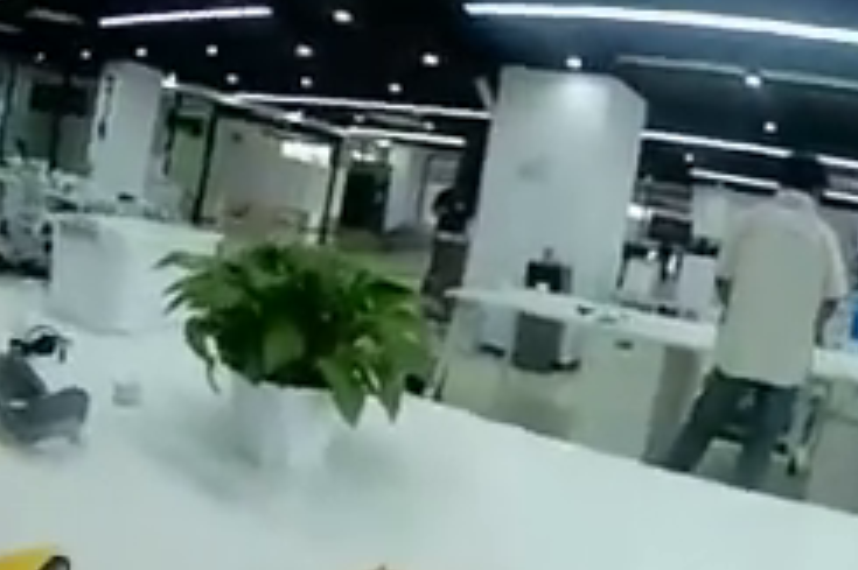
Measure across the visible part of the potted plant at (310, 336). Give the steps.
Real span ≈ 26.0 cm
Endpoints: (266, 245), (353, 424)
Span in the image = √((353 - 266)² + (424 - 245)²) = 199 px
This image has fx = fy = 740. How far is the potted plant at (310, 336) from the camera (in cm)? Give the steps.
Depth = focal length × real span / span in the image = 740 × 26.0 / 199 = 96.7 cm
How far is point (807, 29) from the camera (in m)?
3.818
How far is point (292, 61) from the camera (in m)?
5.754
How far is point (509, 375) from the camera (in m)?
5.298
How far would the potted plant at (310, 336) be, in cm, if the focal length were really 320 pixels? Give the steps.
Depth = focal length × real span / span in the image = 320 × 26.0 / 199 = 41.8 cm
